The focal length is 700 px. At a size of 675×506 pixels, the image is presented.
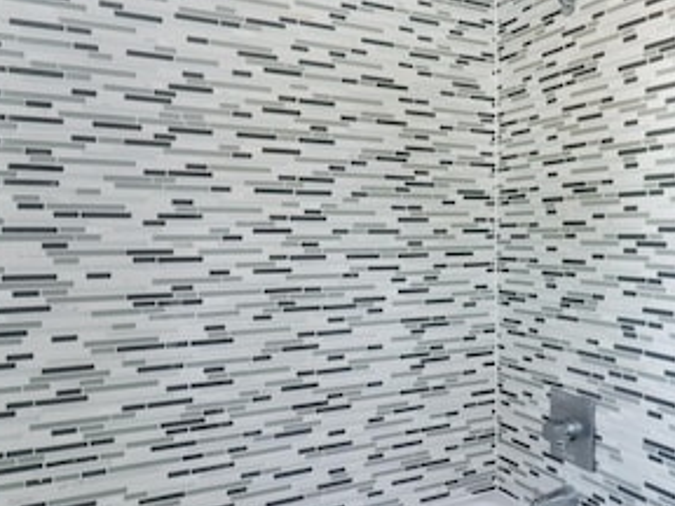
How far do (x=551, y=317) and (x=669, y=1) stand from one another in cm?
84

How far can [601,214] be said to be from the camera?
5.30ft

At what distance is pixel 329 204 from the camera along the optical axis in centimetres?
184

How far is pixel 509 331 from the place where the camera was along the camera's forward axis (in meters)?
1.98

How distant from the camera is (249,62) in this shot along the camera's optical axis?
1.75 metres

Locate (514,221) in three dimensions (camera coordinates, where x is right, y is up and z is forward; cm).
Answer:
(51, 9, 194)

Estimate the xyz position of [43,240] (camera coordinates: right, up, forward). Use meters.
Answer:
(-0.58, 0.03, 1.62)

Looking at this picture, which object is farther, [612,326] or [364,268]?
[364,268]

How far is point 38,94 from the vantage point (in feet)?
5.27

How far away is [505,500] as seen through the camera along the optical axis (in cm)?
198

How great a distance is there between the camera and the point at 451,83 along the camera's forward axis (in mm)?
1958

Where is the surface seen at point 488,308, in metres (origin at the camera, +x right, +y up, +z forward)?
(0.45, -0.16, 2.02)

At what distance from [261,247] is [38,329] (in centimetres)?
48

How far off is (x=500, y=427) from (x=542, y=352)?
1.03 ft

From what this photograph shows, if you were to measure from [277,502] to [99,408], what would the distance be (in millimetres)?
478

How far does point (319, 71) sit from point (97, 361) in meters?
0.84

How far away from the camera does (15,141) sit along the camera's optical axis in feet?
5.23

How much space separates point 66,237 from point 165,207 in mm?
200

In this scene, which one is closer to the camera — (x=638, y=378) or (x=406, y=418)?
(x=638, y=378)

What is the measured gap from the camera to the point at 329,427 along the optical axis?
73.2 inches
